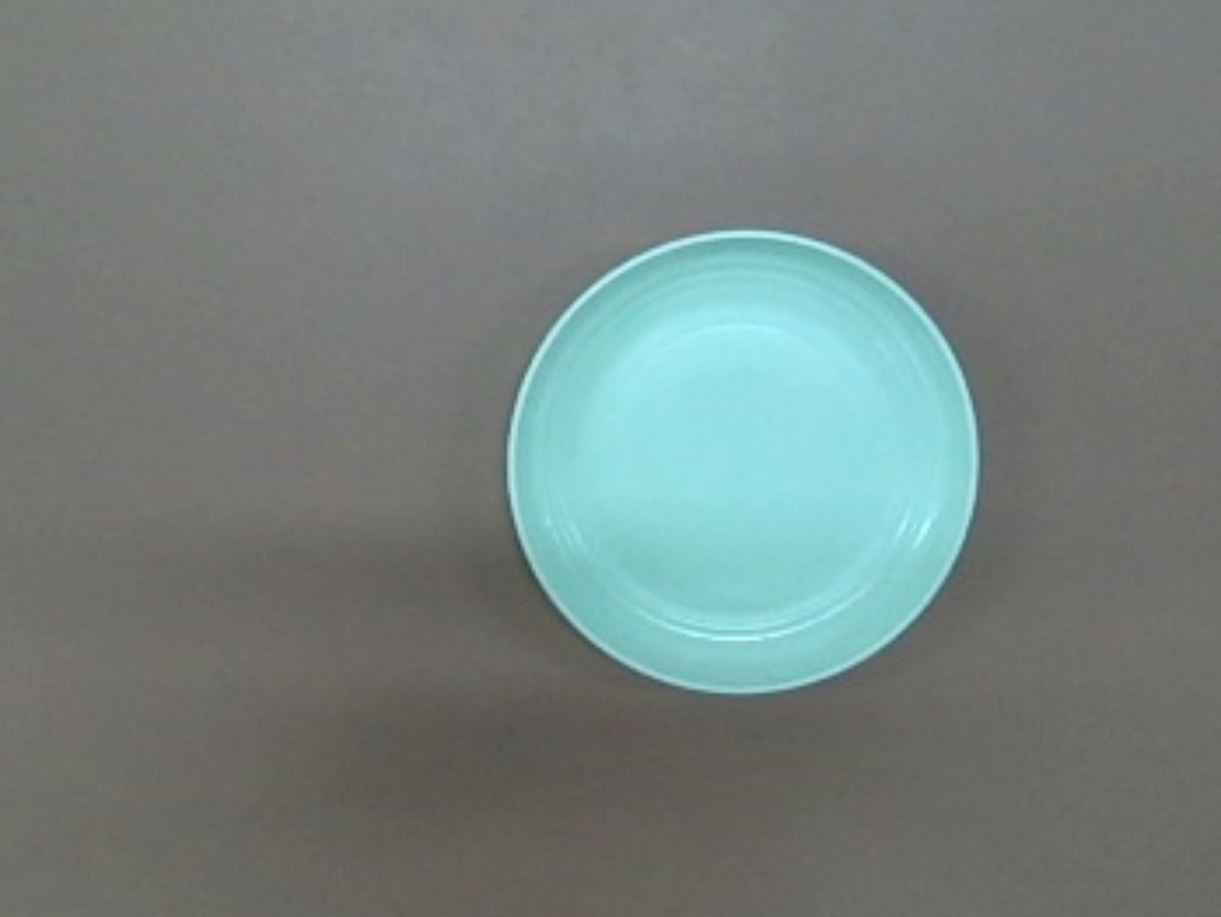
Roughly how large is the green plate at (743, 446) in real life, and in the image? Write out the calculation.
Physical size: about 19.7 cm
Edge pixels: (509, 462), (977, 462)
Size in the image = 977 - 509 = 468 px
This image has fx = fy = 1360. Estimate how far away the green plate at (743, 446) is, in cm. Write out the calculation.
Depth = focal length * physical size / size in the image = 1360 * 19.7 / 468 = 57.2 cm
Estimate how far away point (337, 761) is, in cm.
62.1
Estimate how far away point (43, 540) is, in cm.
60.8
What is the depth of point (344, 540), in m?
0.60
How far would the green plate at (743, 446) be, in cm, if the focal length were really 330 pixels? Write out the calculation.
Depth = focal length * physical size / size in the image = 330 * 19.7 / 468 = 13.9 cm
